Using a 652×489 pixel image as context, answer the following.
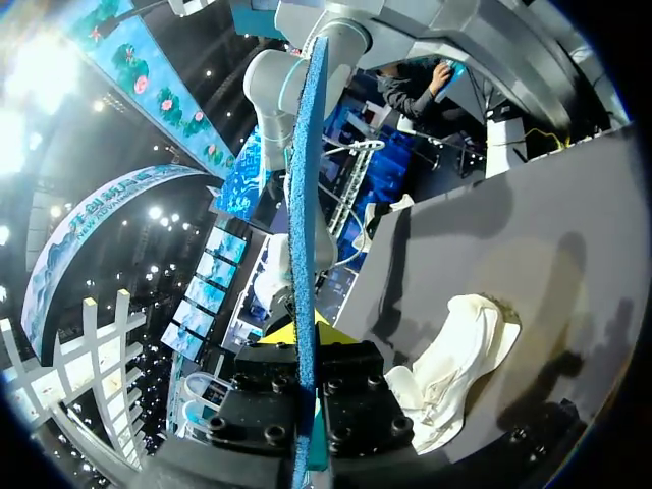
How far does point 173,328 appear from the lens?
523.6 cm

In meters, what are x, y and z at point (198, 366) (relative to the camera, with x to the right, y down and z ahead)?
(-3.767, 3.826, 5.169)

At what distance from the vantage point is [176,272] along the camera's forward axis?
5548mm

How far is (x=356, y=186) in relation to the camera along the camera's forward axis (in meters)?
2.487

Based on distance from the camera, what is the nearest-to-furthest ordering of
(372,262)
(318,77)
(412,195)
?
(318,77), (372,262), (412,195)

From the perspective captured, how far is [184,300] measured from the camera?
18.266ft

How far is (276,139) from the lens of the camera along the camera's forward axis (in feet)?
1.540

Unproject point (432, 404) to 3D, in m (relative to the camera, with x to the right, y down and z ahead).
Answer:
(0.140, 0.198, 0.182)

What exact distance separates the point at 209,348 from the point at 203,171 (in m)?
5.117

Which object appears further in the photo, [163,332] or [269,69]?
[163,332]

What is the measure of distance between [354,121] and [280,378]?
2.561 m

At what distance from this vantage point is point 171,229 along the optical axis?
479.9cm

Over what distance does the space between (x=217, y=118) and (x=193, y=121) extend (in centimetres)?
110.5

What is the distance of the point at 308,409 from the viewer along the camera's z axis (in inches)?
2.62

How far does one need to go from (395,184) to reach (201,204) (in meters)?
5.356

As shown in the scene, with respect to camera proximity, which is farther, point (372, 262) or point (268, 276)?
point (372, 262)

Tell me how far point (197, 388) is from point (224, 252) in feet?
13.230

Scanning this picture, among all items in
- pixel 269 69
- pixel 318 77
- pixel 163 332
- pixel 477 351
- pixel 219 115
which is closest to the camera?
pixel 318 77

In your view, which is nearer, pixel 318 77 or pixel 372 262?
pixel 318 77

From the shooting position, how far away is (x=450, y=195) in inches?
19.57

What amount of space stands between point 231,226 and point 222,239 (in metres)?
0.488

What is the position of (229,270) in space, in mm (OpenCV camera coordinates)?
(-2630, 789, 5971)

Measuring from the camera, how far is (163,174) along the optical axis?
3665 mm
